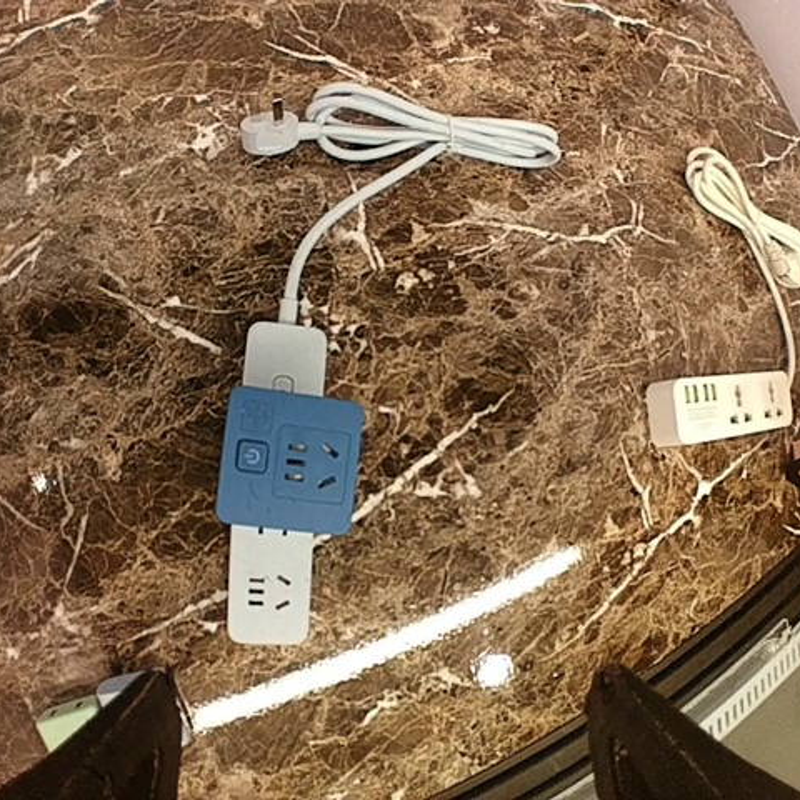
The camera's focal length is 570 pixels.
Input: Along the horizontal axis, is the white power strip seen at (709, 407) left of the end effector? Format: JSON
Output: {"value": false}
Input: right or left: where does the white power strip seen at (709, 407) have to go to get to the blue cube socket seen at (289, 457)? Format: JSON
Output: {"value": "left"}
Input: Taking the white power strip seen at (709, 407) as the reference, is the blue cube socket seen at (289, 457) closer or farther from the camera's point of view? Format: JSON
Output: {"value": "closer"}
